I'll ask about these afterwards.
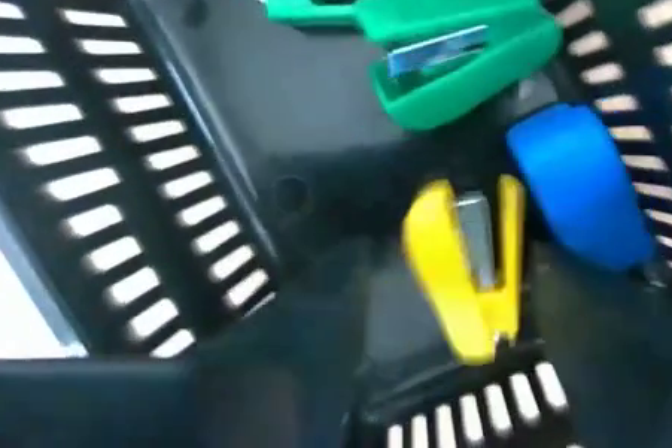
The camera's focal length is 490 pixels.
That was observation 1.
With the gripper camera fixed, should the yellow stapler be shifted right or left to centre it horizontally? Left.
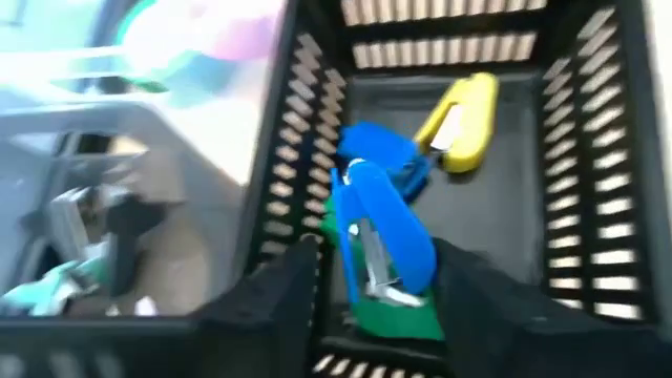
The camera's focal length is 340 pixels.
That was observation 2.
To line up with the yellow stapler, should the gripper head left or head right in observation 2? Right.
